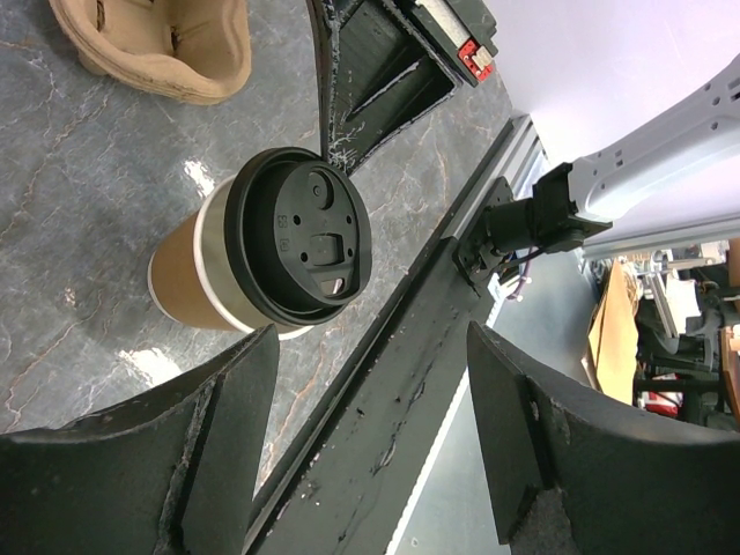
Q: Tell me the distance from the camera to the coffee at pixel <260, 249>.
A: 19 centimeters
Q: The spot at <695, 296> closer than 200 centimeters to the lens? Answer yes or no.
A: Yes
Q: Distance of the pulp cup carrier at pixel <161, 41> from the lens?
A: 29 centimeters
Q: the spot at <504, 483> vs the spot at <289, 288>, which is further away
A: The spot at <289, 288>
